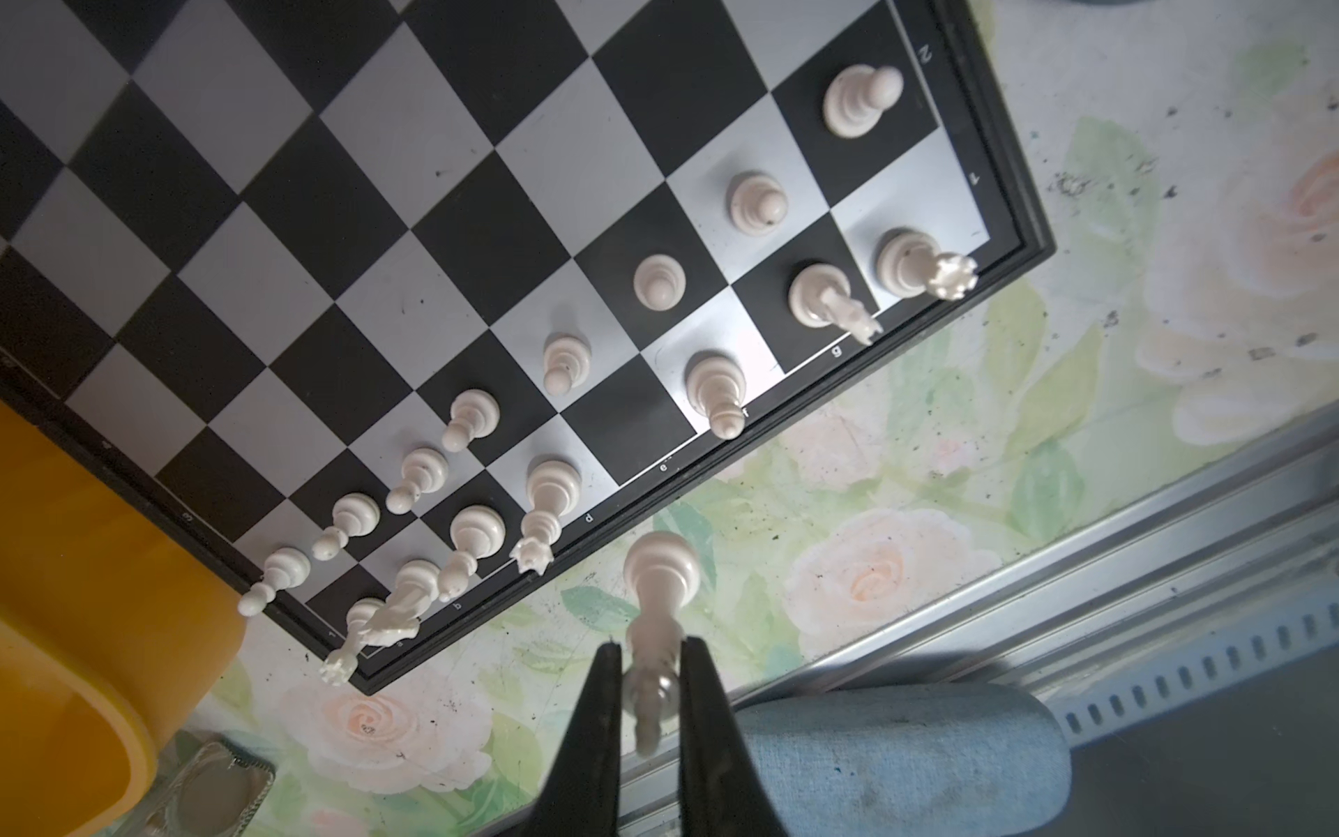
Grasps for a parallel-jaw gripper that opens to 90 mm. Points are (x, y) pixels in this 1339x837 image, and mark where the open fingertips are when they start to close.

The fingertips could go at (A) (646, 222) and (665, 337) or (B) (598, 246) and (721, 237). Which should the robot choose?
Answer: A

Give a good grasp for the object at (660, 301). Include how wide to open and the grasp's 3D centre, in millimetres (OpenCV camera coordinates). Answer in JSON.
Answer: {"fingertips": [[600, 280], [719, 280]], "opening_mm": 37, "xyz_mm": [2, -36, 146]}

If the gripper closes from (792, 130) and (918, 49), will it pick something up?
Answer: Yes

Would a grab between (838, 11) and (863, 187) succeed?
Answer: Yes

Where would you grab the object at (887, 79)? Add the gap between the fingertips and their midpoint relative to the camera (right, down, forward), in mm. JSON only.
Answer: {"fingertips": [[800, 122], [914, 78]], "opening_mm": 31, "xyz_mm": [55, -77, 127]}

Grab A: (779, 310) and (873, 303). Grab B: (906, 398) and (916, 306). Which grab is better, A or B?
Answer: A

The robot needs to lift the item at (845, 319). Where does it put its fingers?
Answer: [[810, 223], [833, 372]]

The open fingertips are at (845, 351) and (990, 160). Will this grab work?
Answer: No

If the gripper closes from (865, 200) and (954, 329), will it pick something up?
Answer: Yes

